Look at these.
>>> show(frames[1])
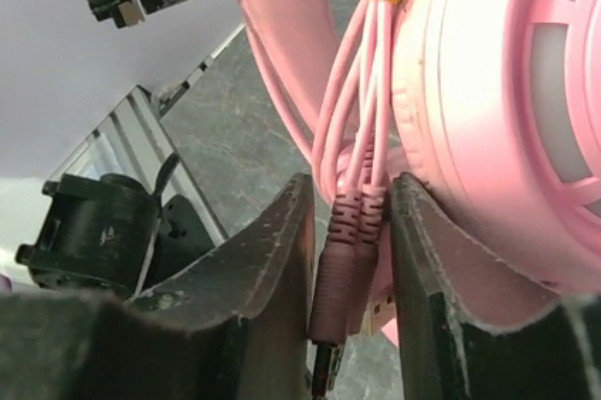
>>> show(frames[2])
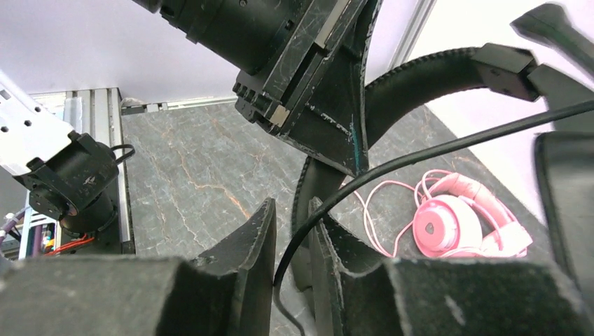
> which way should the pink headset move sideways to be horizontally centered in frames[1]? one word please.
left
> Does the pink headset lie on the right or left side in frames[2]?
right
